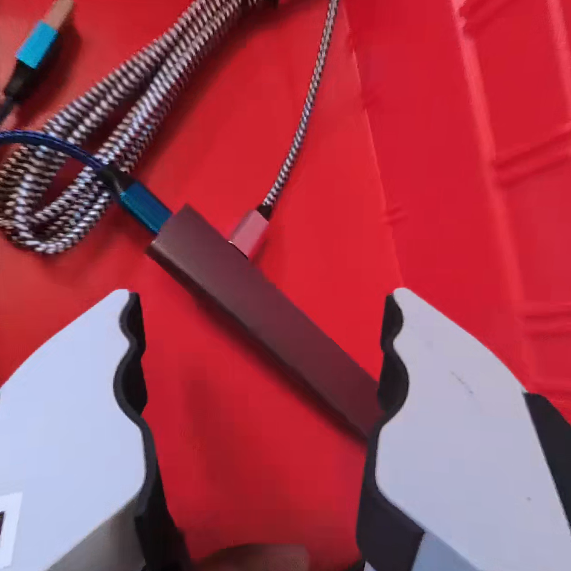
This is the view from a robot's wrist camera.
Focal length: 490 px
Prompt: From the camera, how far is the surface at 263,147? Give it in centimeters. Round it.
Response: around 18 centimeters

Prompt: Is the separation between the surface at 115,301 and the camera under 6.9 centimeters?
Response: no

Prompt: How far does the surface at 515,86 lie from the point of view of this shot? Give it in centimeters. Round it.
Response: around 15 centimeters

